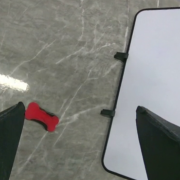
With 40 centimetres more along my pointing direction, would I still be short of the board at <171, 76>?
no
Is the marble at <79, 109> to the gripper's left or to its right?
left
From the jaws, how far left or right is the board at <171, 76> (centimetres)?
19.3 right
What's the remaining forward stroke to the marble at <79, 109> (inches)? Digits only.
6.5
